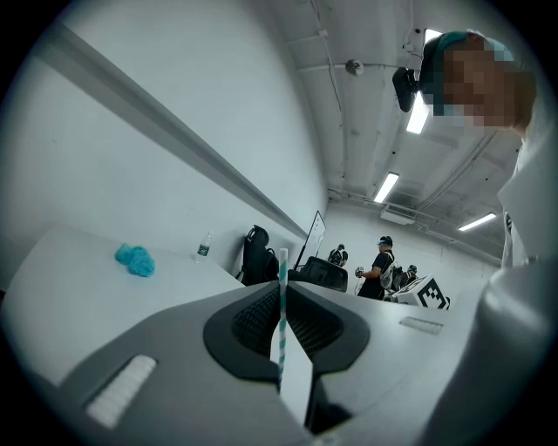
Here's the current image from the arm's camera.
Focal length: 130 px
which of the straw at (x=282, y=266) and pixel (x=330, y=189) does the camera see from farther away Pixel (x=330, y=189)
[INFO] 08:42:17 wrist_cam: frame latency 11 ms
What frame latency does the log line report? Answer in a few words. 11 ms
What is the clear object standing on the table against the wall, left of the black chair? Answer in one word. Bottle
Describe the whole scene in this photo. A wide fisheye view looks across a pale tabletop in a white room with bright ceiling lights, with a dark gripper and a striped stick-like object in the foreground. A person in a cap with a device on it leans in at the right, their face blurred out. Several other people stand in the background, and a clear bottle and a crumpled blue item rest on the table to the left.
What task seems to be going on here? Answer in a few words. Handling a striped straw with a gripper
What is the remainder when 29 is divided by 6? The remainder is 5, because 6 times 4 is 24 and 29 minus 24 is 5.
